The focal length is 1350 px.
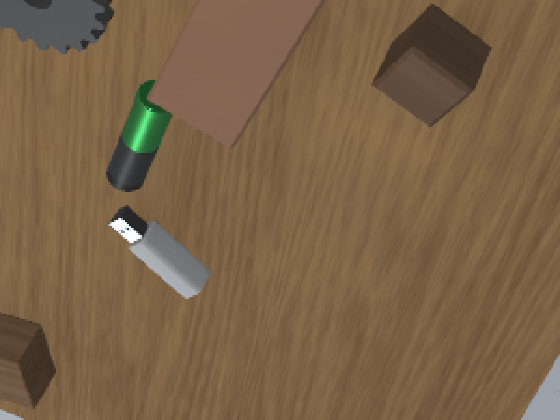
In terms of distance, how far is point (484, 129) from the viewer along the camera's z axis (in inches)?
16.67

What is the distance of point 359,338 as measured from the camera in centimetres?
53.0

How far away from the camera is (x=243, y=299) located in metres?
0.54

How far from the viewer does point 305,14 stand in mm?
363

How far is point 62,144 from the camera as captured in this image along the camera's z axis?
0.51 meters

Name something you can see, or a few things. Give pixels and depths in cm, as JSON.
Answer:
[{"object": "plug", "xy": [161, 252], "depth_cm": 51.8}, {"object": "cube", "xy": [432, 66], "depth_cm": 38.2}, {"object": "block", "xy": [256, 4], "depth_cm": 36.7}, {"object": "battery", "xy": [139, 142], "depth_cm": 46.8}]

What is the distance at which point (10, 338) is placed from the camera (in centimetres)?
60.8

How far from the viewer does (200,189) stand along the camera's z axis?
49.8 centimetres
